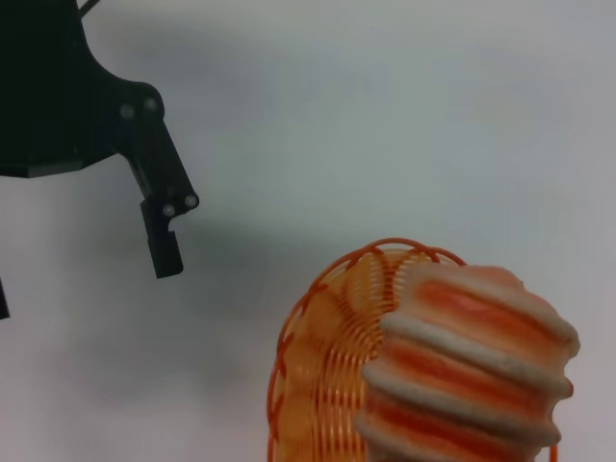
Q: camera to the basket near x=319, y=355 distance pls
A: Approximately 12.4 inches.
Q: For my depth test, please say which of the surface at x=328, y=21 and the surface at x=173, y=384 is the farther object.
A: The surface at x=328, y=21.
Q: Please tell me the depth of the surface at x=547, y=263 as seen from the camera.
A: Approximately 14.8 inches.
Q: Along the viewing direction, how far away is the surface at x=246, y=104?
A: Approximately 15.1 inches.
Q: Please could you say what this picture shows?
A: The picture shows a black gripper on the left and an orange woven basket with a ridged orange and beige object, all against a pale surface.
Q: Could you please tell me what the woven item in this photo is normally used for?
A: It is normally used for holding or carrying things such as food or small household items.
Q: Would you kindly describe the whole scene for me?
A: An orange woven basket sits on a plain, pale surface near the bottom of the view, with a soft-looking orange object with beige ridges at it. Black gripper parts reach in from the left side. The rest of the surface looks empty, with some soft shadows.
